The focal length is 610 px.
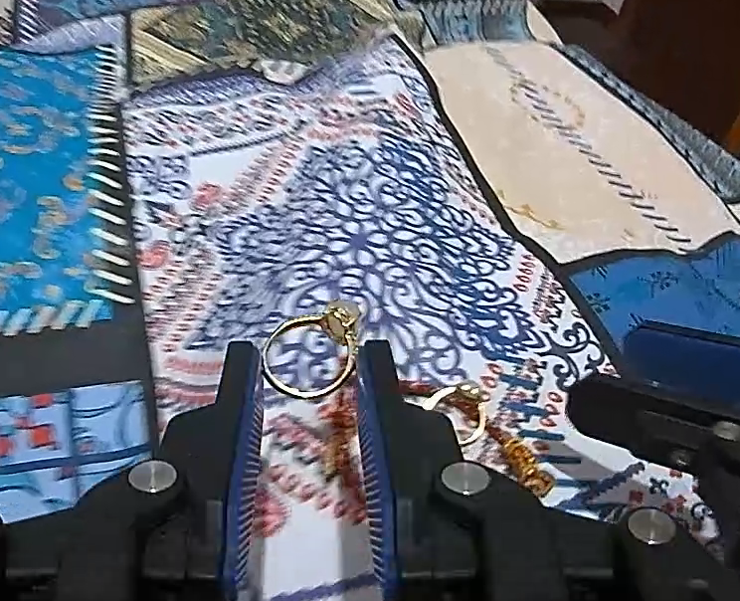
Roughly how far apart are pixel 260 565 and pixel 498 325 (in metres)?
0.115

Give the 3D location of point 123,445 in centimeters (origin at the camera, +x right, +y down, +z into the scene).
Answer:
(-8.2, 5.2, 19.4)

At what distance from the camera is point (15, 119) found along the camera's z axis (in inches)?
11.03

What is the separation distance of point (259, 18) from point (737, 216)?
36.3 cm

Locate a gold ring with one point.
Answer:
(311,358)

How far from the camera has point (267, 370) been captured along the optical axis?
0.598 ft

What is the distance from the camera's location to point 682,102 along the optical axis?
175.8 centimetres

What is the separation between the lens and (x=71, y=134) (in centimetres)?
27.7

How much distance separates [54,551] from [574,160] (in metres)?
0.325

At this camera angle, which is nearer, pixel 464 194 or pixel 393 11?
pixel 464 194

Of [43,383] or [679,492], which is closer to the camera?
[679,492]

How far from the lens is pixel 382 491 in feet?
0.280

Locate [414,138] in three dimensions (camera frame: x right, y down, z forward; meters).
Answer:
(0.020, -0.070, 0.262)

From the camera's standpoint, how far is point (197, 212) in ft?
0.882

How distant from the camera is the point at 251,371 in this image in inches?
4.34

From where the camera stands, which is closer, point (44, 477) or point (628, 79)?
point (44, 477)

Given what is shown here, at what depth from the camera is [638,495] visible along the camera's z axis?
6.59 inches

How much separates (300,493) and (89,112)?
0.769 feet
